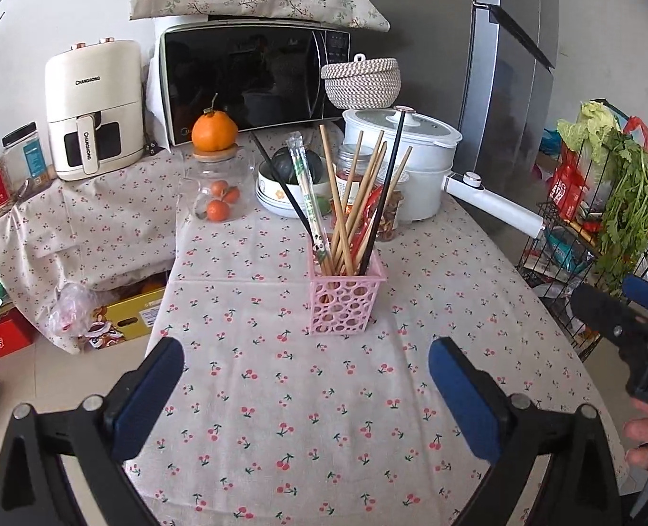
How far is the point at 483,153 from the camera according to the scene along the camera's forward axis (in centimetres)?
64.4

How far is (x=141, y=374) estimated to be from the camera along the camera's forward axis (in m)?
0.07

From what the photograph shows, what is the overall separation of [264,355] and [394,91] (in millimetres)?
539

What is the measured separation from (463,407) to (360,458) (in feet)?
0.67

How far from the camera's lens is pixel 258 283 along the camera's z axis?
1.309ft

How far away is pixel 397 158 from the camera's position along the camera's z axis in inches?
17.60

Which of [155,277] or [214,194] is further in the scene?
[155,277]

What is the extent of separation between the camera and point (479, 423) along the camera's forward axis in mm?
70

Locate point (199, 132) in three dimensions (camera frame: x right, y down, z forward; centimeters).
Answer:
(-20.5, -21.7, 41.9)

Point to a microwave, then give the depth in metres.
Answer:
(252, 82), 0.521 metres

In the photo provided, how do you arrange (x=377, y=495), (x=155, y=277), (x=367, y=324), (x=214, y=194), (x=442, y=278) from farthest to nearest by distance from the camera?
(x=155, y=277), (x=214, y=194), (x=442, y=278), (x=367, y=324), (x=377, y=495)

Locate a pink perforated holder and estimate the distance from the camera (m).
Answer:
(347,298), 0.304 m

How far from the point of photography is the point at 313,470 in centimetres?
21.9

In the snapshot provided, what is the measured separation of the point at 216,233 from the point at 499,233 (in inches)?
45.53

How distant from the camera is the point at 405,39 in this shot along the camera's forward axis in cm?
61.4

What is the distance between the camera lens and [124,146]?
47.2 cm

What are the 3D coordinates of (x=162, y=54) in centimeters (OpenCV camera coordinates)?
(-28.6, -38.1, 36.9)

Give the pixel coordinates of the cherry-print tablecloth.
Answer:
[299, 434]

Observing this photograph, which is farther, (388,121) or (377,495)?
(388,121)

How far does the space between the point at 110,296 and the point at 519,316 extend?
0.82m
